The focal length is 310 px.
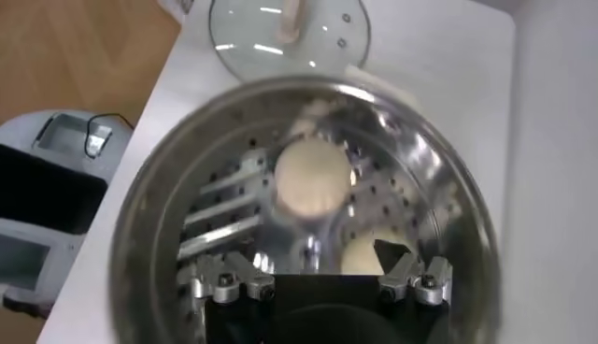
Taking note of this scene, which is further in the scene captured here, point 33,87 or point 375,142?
point 33,87

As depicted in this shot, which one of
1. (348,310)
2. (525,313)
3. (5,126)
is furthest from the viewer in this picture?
(5,126)

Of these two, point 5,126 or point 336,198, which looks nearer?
point 336,198

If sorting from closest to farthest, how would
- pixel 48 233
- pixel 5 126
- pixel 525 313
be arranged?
1. pixel 525 313
2. pixel 48 233
3. pixel 5 126

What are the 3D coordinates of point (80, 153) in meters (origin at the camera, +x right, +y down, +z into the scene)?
(-0.704, -0.062, 0.963)

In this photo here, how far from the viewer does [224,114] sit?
0.880 feet

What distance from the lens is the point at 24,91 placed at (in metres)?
1.27

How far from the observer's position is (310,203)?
0.932 ft

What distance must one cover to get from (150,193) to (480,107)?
54.6 cm

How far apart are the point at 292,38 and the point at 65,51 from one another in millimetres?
1349

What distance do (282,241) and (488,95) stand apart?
0.48m

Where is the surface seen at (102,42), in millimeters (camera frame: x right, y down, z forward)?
(-898, -586, 1360)

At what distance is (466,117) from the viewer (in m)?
0.53

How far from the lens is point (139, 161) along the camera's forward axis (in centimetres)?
45.4

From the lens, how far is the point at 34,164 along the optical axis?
753 millimetres

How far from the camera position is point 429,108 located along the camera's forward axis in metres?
0.53

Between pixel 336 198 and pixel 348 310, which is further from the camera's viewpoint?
pixel 336 198

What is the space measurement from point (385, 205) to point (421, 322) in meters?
0.18

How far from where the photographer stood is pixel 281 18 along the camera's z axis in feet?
1.60

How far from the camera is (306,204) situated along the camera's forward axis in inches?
11.23

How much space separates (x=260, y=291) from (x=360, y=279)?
0.177 ft

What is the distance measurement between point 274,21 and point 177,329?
19.22 inches

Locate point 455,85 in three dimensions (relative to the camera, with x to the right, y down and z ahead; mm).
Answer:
(275, -157, 546)
